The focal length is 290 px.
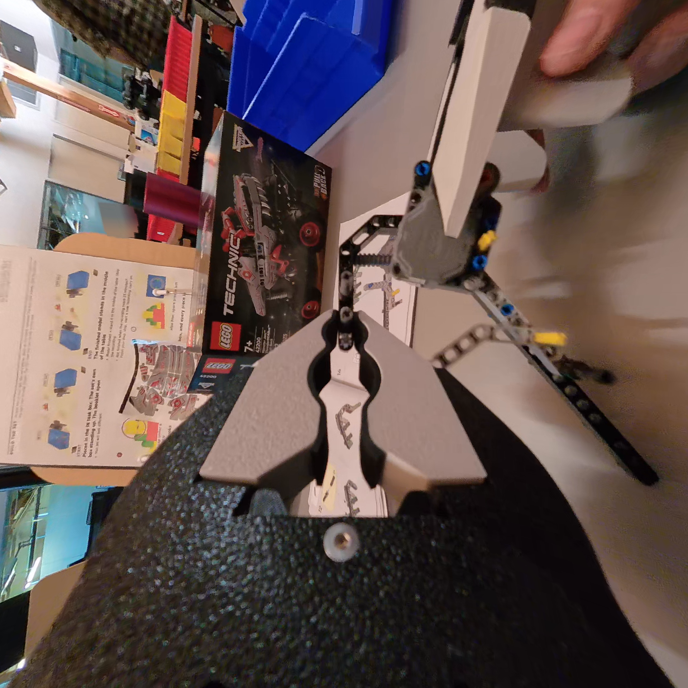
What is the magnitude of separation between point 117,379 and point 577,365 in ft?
1.622

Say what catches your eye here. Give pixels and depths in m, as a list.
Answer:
- black angled beam [348,275]: 0.143 m
- bench [558,428]: 0.167 m

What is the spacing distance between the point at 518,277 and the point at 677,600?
17.2cm

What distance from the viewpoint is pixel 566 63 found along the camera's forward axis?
0.313 feet

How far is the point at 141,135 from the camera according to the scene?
178.7cm

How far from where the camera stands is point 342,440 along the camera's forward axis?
0.943 ft

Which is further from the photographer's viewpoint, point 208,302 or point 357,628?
point 208,302

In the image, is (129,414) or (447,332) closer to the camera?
(447,332)

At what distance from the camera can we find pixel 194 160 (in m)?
1.702

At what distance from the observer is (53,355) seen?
1.255 ft

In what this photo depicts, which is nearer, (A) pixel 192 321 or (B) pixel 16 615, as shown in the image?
(A) pixel 192 321

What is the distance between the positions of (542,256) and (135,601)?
228 mm

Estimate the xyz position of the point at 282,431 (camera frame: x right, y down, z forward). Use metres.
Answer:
(-0.016, 0.023, 0.074)

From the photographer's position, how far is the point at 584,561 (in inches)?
2.01

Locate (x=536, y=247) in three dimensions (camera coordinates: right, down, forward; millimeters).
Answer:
(123, -61, 184)

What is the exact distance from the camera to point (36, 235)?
4.981m

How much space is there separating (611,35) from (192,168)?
2088 millimetres

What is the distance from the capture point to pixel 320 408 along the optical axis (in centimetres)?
8.1
